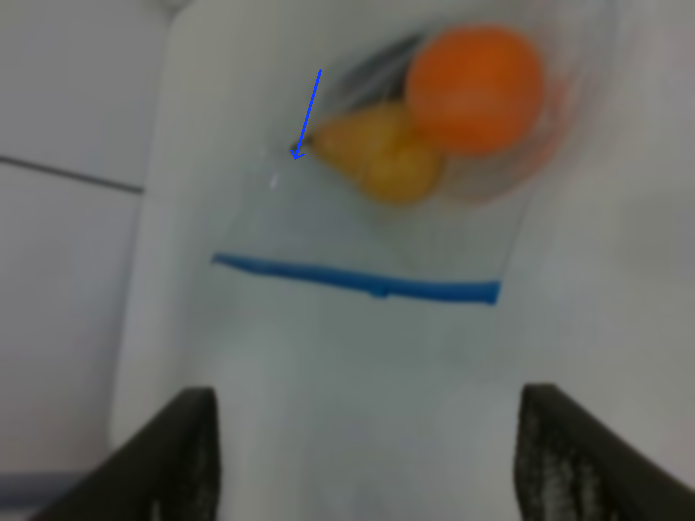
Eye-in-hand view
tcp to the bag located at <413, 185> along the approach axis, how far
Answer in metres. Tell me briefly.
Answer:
0.330 m or so.
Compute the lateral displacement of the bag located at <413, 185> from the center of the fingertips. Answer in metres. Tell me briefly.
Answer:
For the bag located at <413, 185>: 0.043 m right.
